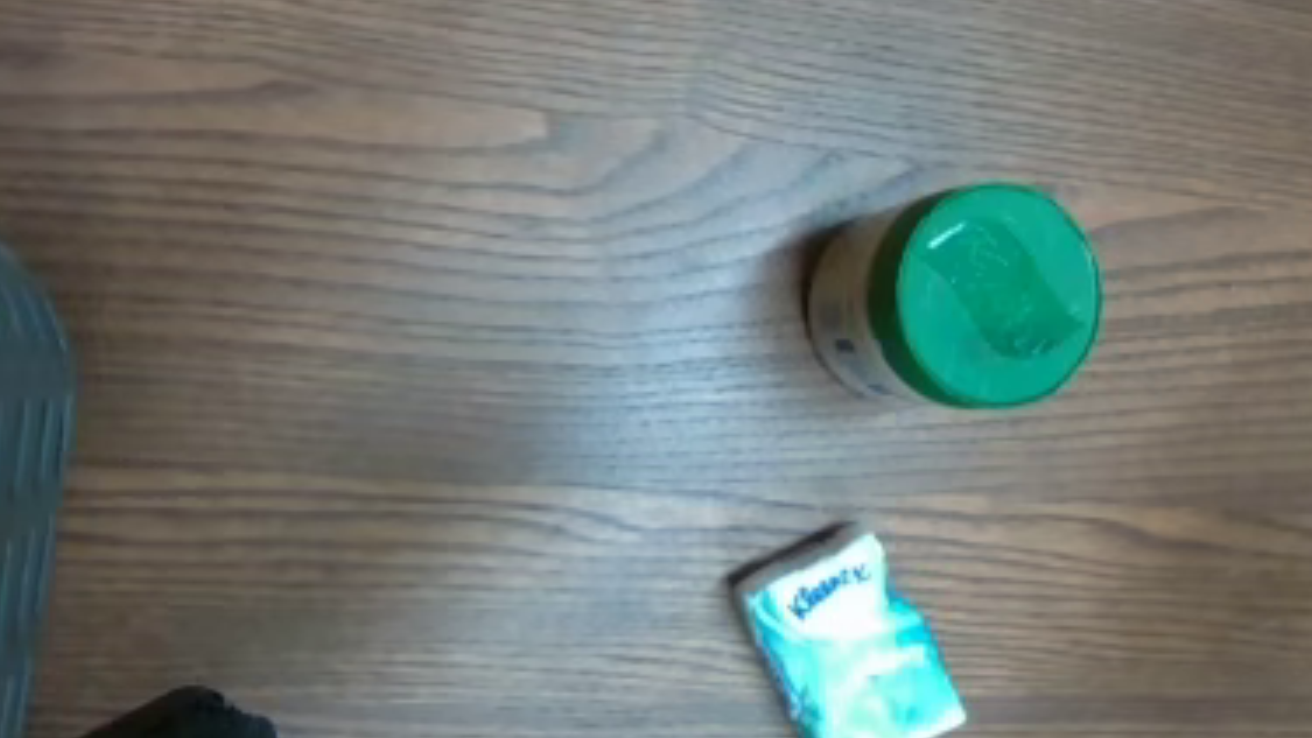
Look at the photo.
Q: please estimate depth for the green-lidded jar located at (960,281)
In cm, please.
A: 32.1 cm
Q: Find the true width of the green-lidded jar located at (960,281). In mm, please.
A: 60 mm
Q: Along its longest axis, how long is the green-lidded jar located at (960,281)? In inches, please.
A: 3.7 in
